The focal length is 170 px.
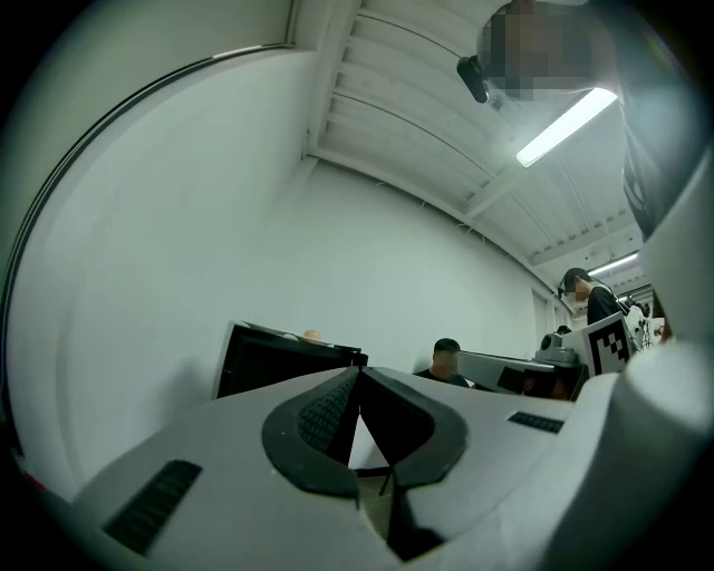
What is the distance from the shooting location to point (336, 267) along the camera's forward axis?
1318mm

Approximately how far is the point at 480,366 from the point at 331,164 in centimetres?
206.2

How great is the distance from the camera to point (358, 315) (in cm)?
127.5

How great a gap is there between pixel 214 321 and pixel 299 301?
56.2cm

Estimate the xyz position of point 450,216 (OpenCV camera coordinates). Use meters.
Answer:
(1.177, -0.871, 1.944)

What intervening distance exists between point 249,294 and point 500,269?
9.816 feet

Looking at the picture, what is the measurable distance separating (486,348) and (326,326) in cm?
180.5

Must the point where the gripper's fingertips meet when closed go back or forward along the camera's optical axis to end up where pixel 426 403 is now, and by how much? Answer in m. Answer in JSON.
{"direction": "back", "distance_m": 0.053}

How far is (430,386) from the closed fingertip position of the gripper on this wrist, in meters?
0.05

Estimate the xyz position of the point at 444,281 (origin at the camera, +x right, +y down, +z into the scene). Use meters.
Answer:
(0.877, -0.024, 1.622)

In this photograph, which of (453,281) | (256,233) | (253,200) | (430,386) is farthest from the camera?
(453,281)

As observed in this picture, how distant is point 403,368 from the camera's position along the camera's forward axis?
127.1 cm

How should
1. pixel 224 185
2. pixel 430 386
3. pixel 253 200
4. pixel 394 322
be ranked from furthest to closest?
1. pixel 394 322
2. pixel 253 200
3. pixel 224 185
4. pixel 430 386

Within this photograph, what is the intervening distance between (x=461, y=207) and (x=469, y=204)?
108mm

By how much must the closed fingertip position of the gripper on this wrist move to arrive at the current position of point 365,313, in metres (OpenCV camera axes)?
(0.040, 0.181, 1.183)

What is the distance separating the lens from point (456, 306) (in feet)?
5.23

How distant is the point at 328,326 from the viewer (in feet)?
3.90

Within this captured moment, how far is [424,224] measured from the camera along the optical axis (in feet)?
5.73

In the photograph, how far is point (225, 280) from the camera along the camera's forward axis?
832 millimetres

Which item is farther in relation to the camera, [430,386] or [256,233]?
[256,233]

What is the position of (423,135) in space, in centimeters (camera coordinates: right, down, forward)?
(61.6, -143.2, 124.9)

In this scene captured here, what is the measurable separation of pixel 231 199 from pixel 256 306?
70.1 cm

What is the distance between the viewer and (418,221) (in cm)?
173.2

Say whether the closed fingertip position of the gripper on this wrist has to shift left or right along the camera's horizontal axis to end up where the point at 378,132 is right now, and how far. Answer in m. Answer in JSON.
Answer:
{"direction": "right", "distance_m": 0.185}

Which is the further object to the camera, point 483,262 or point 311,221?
point 483,262

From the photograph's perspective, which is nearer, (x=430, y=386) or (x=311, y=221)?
(x=430, y=386)

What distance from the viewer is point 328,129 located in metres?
1.37
